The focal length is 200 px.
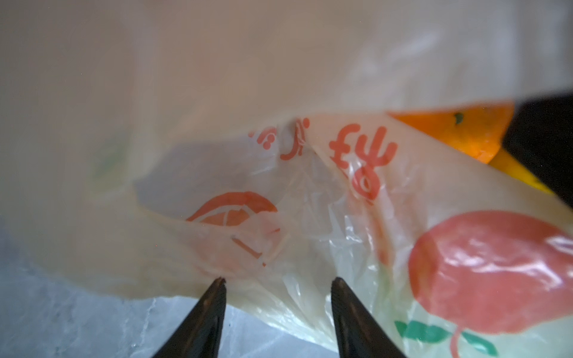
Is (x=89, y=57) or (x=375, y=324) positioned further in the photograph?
(x=89, y=57)

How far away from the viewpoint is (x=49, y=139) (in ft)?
0.353

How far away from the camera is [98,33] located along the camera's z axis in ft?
0.342

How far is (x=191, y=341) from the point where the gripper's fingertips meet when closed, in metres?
0.044

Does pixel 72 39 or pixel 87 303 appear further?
pixel 87 303

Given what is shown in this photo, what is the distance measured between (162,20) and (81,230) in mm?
120

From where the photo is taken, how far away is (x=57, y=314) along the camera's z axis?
122 millimetres

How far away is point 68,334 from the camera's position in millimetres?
124

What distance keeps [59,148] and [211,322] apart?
0.120 m

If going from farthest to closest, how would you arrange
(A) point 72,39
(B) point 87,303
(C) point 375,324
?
(B) point 87,303 → (A) point 72,39 → (C) point 375,324

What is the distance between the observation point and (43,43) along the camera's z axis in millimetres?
101

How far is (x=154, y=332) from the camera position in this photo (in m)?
0.133

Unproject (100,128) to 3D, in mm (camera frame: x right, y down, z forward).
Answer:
(-99, -25, 111)

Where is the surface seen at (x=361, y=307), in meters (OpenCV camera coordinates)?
(0.030, 0.045, 0.073)

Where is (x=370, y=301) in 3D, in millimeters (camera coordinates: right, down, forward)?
(55, 72, 122)

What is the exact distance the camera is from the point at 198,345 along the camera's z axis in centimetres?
6.6

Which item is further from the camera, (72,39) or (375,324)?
(72,39)

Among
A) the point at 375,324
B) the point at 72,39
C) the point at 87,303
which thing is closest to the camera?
the point at 375,324

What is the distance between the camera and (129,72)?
0.358 ft

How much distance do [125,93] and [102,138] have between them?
2.7 cm

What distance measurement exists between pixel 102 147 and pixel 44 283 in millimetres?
85

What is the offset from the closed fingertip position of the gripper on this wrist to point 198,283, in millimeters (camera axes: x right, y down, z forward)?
(-49, 10, 25)

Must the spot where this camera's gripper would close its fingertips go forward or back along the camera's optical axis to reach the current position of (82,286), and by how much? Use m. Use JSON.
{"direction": "forward", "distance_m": 0.026}

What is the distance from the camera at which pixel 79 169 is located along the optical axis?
0.367ft

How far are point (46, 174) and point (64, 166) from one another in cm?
1.0

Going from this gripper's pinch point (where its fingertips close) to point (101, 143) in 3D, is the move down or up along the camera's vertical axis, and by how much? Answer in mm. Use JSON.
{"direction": "up", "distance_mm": 67}

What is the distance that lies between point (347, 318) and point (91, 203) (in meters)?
0.143
